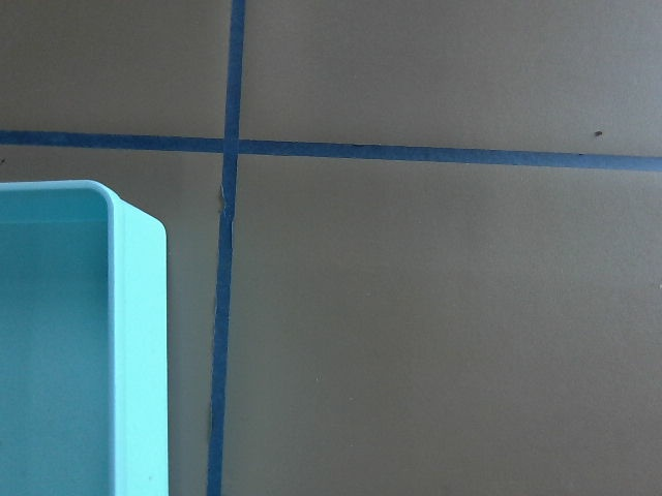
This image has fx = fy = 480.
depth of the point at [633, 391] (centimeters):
34.1
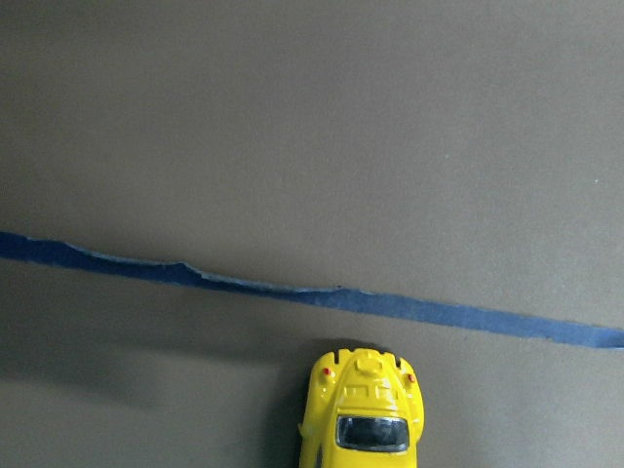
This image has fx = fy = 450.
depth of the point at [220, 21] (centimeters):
16.6
